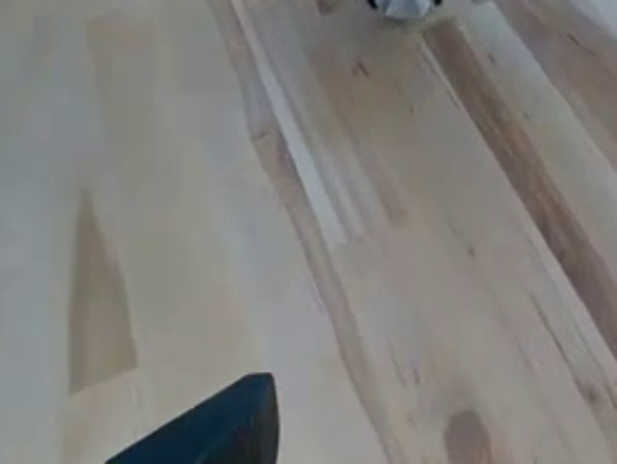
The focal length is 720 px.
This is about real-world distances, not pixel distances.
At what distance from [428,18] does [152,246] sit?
0.619 ft

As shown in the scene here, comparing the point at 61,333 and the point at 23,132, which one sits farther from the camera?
the point at 23,132

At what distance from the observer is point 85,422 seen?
31.0 centimetres

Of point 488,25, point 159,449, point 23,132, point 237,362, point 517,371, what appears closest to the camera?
point 159,449

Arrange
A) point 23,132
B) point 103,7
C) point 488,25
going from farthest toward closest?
point 103,7 > point 23,132 > point 488,25

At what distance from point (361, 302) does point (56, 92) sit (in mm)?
236

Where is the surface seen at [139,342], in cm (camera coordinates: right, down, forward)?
(-7.2, 4.9, 32.5)

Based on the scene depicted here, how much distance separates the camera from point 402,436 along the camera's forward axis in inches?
10.56

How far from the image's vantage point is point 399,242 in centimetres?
31.8

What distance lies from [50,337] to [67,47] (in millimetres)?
197

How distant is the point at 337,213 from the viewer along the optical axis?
337 millimetres

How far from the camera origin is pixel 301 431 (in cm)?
28.1

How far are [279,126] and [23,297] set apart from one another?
0.147 metres

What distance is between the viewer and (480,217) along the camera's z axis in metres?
0.314

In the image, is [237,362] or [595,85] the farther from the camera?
[595,85]

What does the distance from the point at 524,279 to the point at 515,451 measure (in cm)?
7.3

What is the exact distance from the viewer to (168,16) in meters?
0.450

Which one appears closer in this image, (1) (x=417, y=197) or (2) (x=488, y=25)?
(1) (x=417, y=197)

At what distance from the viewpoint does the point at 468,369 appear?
27.6 cm

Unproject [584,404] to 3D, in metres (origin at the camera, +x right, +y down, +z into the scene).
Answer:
(0.103, 0.064, 0.255)

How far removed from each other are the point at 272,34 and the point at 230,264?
150mm

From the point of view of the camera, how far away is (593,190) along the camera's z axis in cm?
30.5

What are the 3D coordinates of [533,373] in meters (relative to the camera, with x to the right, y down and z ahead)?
(0.087, 0.054, 0.267)
